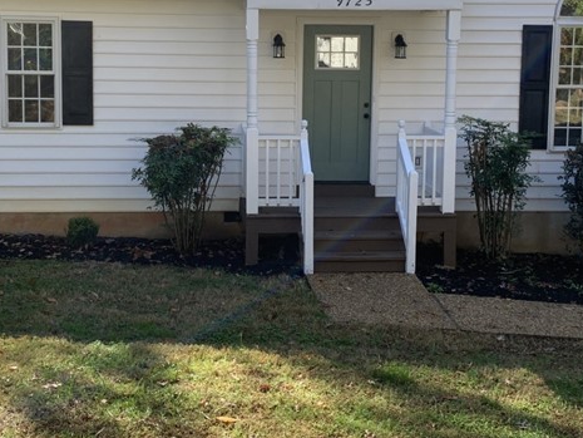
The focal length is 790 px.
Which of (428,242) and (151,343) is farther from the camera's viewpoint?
(428,242)

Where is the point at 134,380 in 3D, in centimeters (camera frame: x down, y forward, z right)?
(108, 541, -106)

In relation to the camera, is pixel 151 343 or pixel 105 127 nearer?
pixel 151 343

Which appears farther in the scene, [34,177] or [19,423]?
[34,177]

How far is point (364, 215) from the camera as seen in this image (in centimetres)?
900

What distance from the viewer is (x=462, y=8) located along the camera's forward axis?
9143mm

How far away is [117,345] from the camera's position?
6.10 meters

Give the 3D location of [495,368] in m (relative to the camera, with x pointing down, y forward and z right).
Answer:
(1.09, 6.09, 1.52)

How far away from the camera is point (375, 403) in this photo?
5299 mm

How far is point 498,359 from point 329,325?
142 centimetres

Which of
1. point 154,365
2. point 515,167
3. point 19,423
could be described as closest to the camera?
point 19,423

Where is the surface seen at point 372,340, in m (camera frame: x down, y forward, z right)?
(0.97, 6.57, 0.65)

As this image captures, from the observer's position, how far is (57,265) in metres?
8.40

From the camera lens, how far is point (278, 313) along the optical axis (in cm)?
715

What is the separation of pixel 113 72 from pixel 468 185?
4653 millimetres

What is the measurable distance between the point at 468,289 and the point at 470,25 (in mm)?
3446

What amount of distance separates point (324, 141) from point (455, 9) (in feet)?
7.81

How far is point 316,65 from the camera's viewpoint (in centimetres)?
988

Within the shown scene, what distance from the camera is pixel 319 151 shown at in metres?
10.1

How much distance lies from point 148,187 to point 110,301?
199 centimetres

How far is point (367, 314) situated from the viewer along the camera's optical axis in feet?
23.8

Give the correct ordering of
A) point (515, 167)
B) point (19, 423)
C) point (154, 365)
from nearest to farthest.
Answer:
1. point (19, 423)
2. point (154, 365)
3. point (515, 167)

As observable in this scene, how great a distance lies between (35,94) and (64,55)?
2.00 ft
